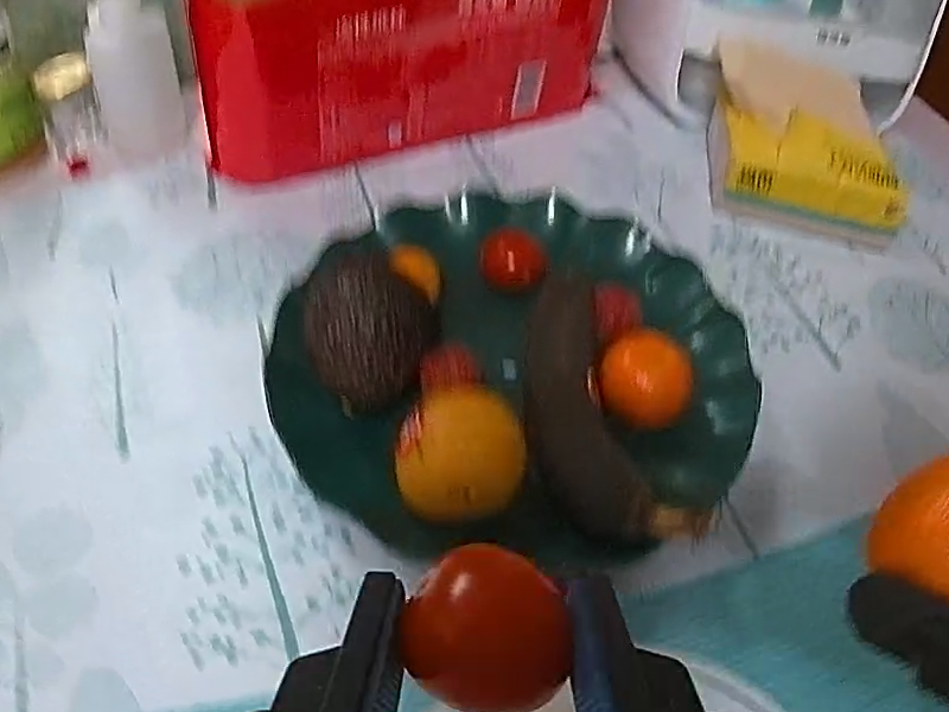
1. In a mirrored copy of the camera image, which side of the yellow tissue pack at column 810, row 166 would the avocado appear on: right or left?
right
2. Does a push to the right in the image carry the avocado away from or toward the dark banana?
toward
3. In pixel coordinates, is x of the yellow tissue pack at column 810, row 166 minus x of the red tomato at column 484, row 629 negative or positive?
positive
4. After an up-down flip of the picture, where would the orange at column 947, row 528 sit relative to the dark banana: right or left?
right
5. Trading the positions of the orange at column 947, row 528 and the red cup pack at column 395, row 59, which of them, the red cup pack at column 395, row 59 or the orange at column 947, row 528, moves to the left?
the orange
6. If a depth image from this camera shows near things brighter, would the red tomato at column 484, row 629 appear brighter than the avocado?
yes
